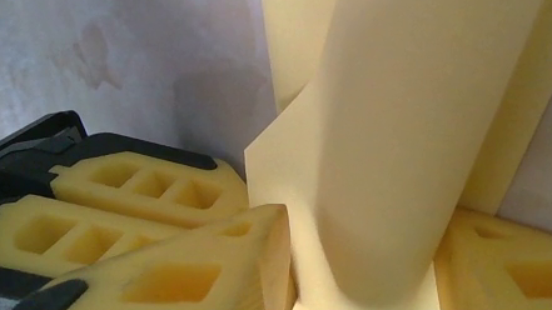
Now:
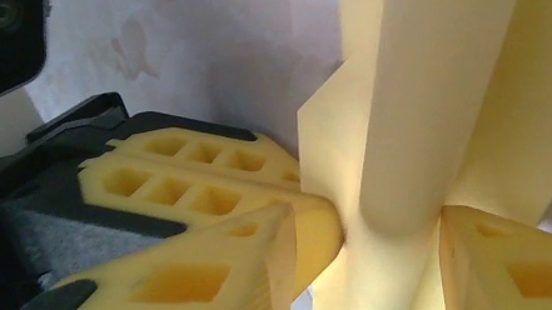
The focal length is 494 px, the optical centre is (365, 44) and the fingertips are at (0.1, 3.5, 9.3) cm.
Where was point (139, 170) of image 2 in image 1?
[62, 218]
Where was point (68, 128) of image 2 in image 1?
[12, 151]
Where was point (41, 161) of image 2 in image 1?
out of view
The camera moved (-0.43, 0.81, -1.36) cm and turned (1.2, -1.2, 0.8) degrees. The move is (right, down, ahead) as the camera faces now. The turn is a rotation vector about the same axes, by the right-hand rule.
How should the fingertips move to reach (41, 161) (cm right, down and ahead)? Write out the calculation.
In image 1: out of view, so can't triangulate
Depth ≈ 13.1 cm
Right of the camera = (x - centre x) * depth / focal length = (41 - 365) * 13.1 / 494 = -8.6 cm
Down from the camera = (y - centre y) * depth / focal length = (161 - 44) * 13.1 / 494 = 3.1 cm
From the fingertips = (right, down, depth) - fingertips = (-8.6, 3.1, 13.1) - (0.1, 3.5, 9.3) = (-8.7, -0.4, 3.8) cm
Between the fingers? no
